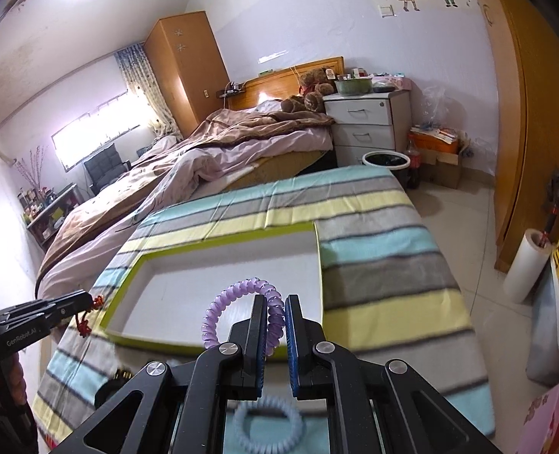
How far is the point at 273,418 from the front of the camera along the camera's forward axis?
0.138 meters

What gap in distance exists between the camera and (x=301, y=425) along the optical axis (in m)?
0.129

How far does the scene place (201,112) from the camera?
2.242m

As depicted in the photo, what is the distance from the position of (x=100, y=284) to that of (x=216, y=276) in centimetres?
27.7

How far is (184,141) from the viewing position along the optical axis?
2.089m

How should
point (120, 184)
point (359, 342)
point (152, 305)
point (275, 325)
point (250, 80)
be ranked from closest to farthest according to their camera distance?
1. point (275, 325)
2. point (359, 342)
3. point (152, 305)
4. point (120, 184)
5. point (250, 80)

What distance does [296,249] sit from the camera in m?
0.294

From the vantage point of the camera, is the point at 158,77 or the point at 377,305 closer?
the point at 377,305

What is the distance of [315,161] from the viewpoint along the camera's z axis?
4.333 ft

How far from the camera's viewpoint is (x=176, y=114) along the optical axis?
248.1 centimetres

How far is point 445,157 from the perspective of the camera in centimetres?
106.6

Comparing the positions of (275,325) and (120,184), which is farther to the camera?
(120,184)

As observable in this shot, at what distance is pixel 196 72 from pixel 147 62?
0.891m

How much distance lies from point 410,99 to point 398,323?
5.035 ft

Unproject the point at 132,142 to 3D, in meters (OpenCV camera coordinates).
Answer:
(-1.865, -1.126, 2.444)

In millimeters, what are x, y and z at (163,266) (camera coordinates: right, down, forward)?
(-188, 62, 343)

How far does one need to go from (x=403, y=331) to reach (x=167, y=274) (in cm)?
32.4

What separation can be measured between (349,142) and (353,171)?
37.25 inches

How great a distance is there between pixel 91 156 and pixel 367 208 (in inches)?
122.06

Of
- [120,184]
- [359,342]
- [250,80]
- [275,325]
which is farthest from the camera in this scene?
[250,80]

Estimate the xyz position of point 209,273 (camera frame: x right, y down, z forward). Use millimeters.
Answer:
(-95, 62, 303)

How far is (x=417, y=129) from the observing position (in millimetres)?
1173

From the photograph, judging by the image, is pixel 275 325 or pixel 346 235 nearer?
pixel 275 325
